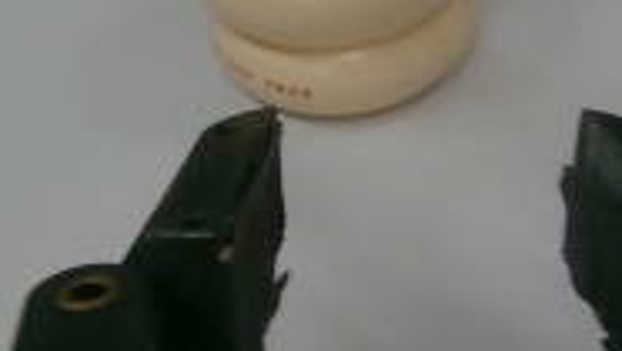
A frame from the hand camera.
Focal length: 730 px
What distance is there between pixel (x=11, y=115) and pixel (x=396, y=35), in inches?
About 6.2in apart.

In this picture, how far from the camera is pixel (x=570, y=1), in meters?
0.289m or so.

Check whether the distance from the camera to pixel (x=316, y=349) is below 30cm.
yes

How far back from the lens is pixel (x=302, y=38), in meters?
0.231m or so.

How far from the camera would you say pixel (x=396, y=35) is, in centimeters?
23.8cm, roughly.

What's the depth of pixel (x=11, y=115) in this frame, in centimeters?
Roughly 29.3cm from the viewpoint.

